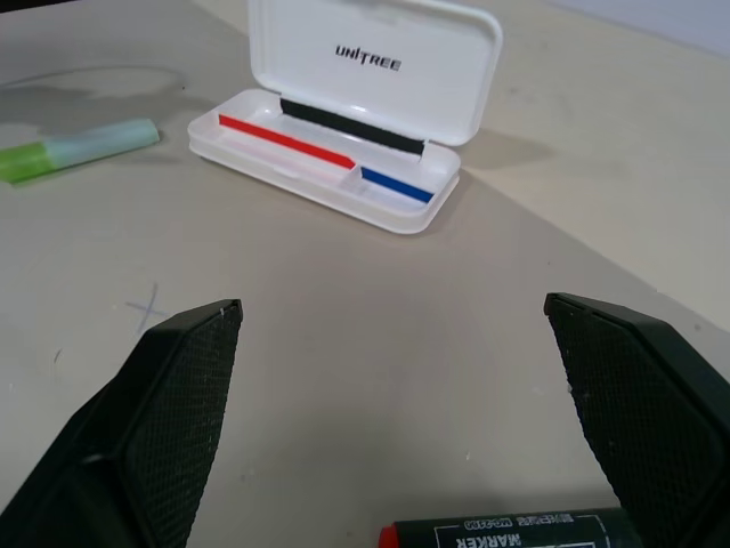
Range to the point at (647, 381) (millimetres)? 68 millimetres.
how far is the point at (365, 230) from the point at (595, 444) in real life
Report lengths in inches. Approximately 8.8 inches.
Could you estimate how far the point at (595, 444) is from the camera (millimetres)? Depth: 81 millimetres.
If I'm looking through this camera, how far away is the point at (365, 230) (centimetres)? 29.2 centimetres from the camera.
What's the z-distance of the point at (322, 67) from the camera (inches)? Roughly 13.6 inches from the viewpoint.
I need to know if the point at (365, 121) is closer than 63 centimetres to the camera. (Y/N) Y.
